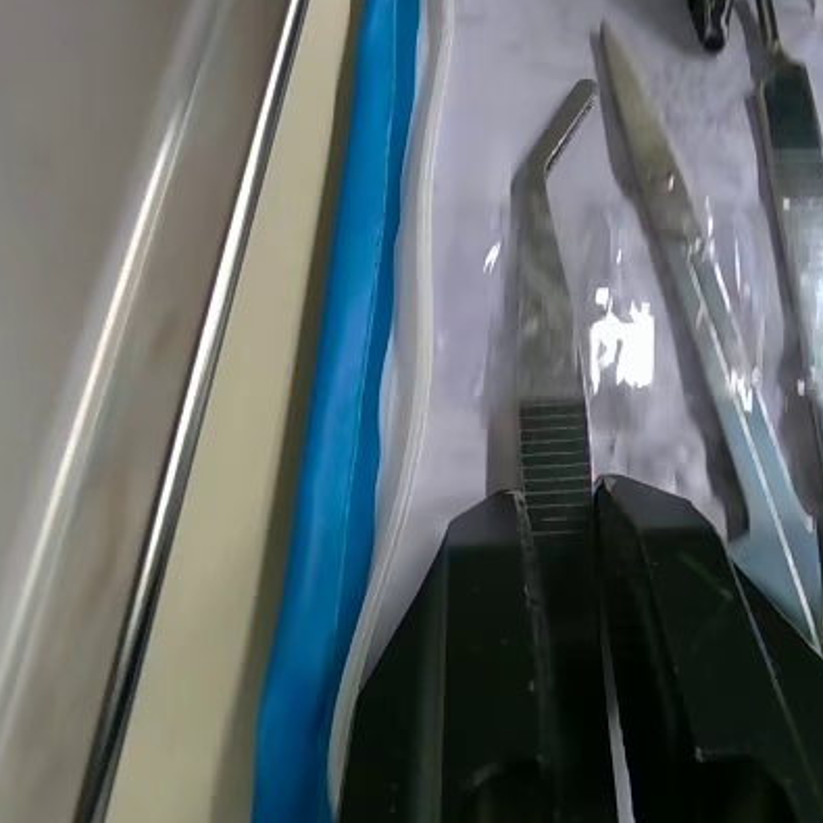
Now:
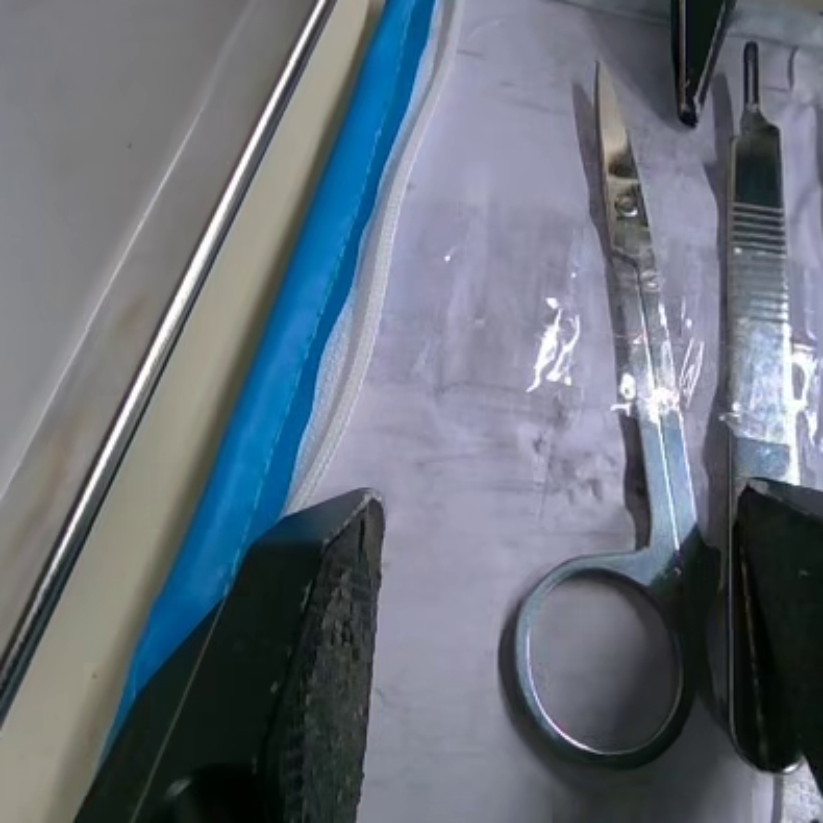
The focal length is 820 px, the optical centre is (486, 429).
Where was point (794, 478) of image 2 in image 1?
out of view
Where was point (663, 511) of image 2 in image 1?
[757, 491]
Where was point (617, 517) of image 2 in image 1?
[711, 500]
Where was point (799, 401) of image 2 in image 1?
out of view
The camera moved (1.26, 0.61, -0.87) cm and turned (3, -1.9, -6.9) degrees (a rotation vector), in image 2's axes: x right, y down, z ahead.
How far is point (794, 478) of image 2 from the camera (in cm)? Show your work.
Same point in image 1: out of view, so can't triangulate
Estimated depth ≈ 11.1 cm
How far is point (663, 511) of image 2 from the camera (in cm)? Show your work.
Same point in image 1: (757, 491)
Lens distortion: small
Corrected for the turn = (757, 491) rotated by (-3, 1.9, 6.9) degrees = (777, 570)
Shift in x = 777 - 663 = 114 px
Pixels from centre = 777 - 486 = 291 px
Depth = (focal length × move right - pixels from centre × move ahead) / shift = (820 × 1.26 - 291 × (-0.87)) / 114 = (1033.2 - (-253.17)) / 114 = 1286.37 / 114 = 11.3 cm
